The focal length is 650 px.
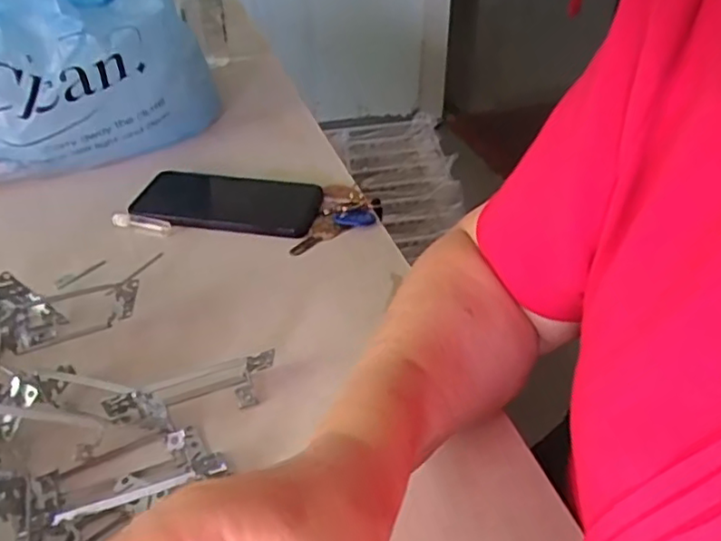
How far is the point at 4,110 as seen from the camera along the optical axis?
0.585 meters

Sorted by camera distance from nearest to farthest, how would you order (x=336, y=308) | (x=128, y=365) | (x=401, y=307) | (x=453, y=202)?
1. (x=401, y=307)
2. (x=128, y=365)
3. (x=336, y=308)
4. (x=453, y=202)

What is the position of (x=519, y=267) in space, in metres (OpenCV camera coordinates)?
(0.093, -0.002, 0.380)

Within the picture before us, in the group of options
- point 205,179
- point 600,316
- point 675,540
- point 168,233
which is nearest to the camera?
point 675,540

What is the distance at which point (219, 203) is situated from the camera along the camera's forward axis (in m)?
0.598

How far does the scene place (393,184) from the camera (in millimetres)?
1083

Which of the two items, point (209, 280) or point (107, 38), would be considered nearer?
point (209, 280)

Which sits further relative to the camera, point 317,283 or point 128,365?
point 317,283

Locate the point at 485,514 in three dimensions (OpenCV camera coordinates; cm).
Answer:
(6.8, 13.2, 35.0)

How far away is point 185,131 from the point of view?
0.733 metres

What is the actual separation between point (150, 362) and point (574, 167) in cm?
30.1

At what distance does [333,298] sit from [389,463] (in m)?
0.262

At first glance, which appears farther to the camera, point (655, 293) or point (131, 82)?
point (131, 82)

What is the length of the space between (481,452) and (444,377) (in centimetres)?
7.1

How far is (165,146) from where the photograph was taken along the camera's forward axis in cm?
71.0

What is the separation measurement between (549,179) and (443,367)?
0.112 m

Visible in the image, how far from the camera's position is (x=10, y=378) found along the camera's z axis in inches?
15.28

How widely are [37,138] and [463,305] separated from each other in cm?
45.4

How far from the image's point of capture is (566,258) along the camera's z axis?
345 mm

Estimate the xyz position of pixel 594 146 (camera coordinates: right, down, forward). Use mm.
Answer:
(110, -58, 303)

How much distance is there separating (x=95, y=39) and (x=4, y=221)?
0.186 metres

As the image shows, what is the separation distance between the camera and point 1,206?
599 millimetres

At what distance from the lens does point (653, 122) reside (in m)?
0.272
